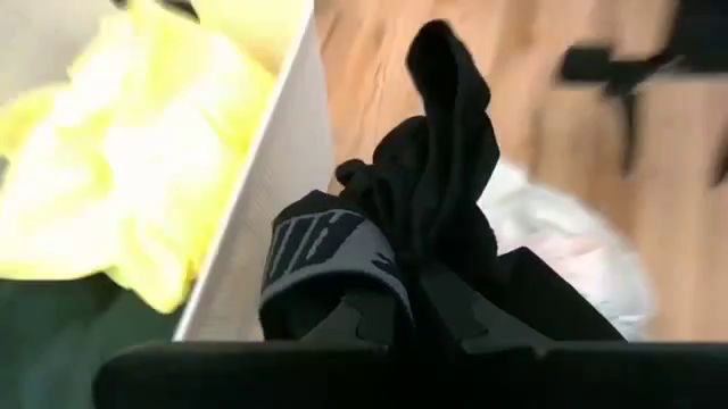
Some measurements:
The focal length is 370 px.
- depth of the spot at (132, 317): 22.8 cm
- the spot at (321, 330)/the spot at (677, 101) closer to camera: the spot at (321, 330)
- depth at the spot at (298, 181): 26.2 cm
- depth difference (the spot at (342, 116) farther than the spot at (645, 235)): 9.6 cm
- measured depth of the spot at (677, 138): 36.2 cm
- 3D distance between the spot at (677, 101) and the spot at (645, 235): 15.2 cm
